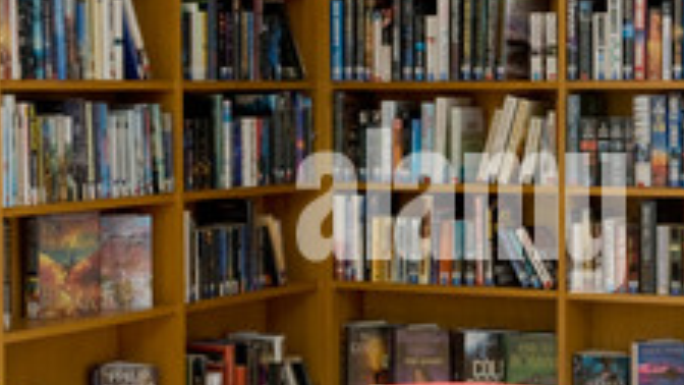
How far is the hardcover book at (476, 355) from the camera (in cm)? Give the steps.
Opposite edges: (480, 329), (480, 381)
Actual span ~ 15.2 cm
Span in the image = 381 - 329 = 52 px
Focal length ~ 1910 px
Depth = focal length * actual span / span in the image = 1910 * 15.2 / 52 = 558.3 cm
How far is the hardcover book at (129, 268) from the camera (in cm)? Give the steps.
Opposite edges: (126, 213), (126, 311)
Actual span ~ 25.4 cm
Span in the image = 311 - 213 = 98 px
Depth = focal length * actual span / span in the image = 1910 * 25.4 / 98 = 495.0 cm
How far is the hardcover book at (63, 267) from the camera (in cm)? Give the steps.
Opposite edges: (63, 214), (63, 319)
Actual span ~ 26.1 cm
Span in the image = 319 - 214 = 105 px
Depth = focal length * actual span / span in the image = 1910 * 26.1 / 105 = 474.8 cm
